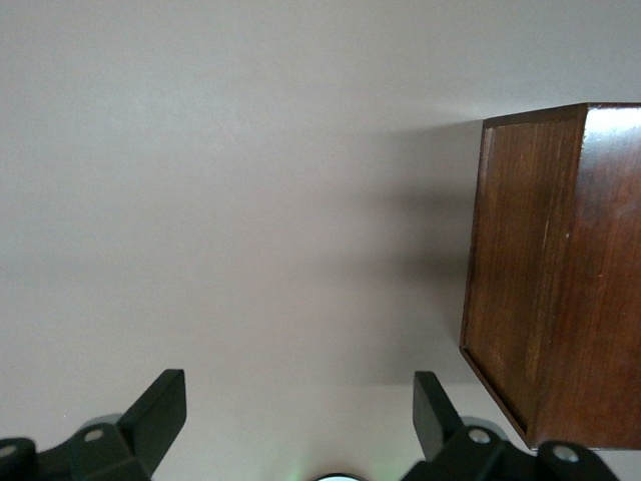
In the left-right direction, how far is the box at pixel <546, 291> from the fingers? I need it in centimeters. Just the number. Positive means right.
22.9

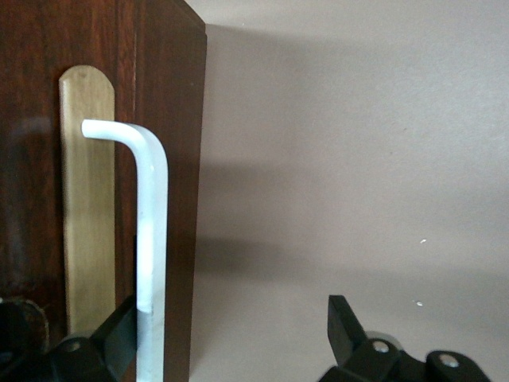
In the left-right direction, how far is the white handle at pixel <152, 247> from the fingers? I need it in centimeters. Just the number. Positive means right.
-3.3

